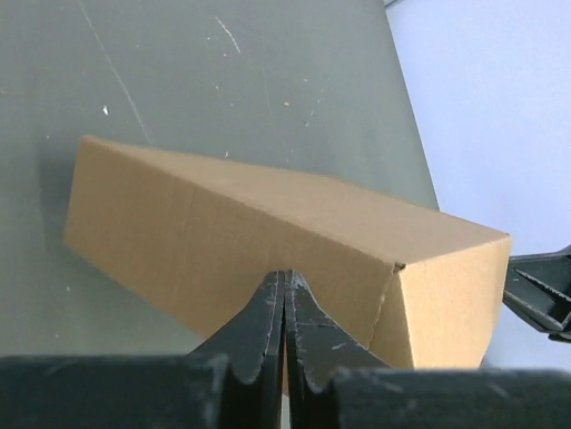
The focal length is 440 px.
Distance (the surface at (116,325), the surface at (257,13)):
37.0 centimeters
further back: the surface at (206,21) or the surface at (257,13):
The surface at (257,13)
the surface at (121,79) observed depth:
32.8 centimeters
